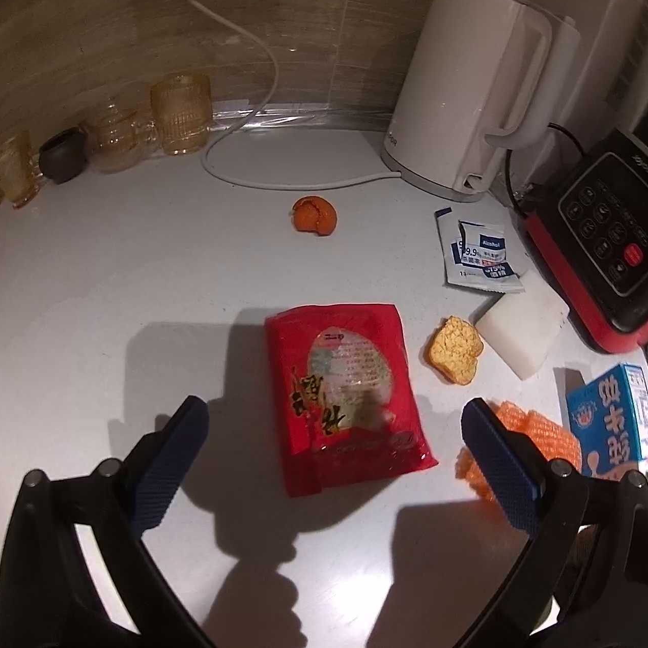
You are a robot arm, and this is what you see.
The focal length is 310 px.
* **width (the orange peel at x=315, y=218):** 0.038 m
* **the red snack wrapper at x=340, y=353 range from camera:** 0.192 m
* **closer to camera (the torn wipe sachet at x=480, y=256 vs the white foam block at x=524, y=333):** the white foam block
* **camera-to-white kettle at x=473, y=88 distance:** 0.218 m
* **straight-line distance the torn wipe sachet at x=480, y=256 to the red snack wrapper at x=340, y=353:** 0.177 m
